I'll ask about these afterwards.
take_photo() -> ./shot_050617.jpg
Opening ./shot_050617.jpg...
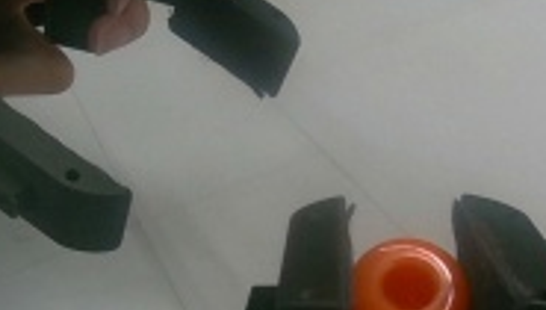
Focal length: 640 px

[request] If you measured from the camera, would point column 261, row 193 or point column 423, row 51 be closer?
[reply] Point column 261, row 193.
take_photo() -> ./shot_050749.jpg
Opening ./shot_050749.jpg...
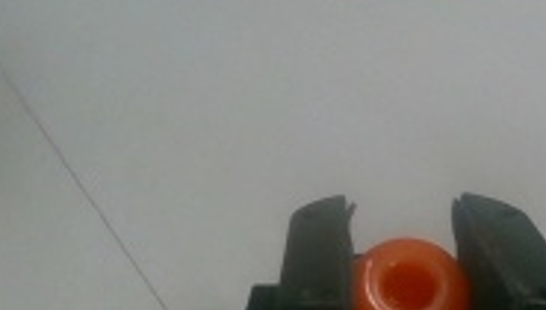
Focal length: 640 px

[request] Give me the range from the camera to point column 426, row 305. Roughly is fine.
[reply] 89 mm.
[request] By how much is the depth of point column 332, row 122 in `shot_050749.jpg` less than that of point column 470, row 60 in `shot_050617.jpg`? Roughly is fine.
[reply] 170 mm.
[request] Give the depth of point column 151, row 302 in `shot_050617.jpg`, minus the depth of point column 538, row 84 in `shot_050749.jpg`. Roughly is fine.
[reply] 53 mm.
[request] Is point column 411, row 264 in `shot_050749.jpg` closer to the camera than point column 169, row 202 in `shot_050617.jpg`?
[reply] Yep.
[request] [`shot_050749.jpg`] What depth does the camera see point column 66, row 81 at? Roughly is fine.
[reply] 224 mm.
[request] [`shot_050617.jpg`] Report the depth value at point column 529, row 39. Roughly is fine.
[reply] 377 mm.
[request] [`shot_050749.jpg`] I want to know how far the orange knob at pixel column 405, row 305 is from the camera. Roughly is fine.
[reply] 90 mm.
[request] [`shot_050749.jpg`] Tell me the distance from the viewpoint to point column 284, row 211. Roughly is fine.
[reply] 174 mm.
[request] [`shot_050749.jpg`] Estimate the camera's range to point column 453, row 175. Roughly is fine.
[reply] 175 mm.
